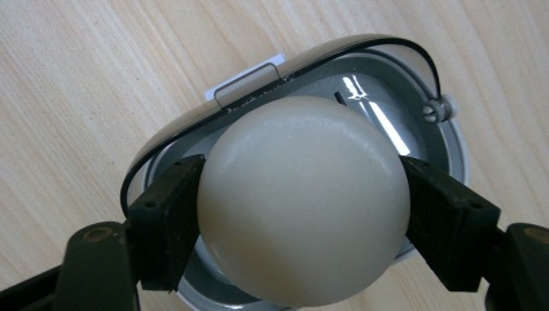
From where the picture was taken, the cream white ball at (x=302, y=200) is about 8 cm away.
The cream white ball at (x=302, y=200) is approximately 6 cm in width.
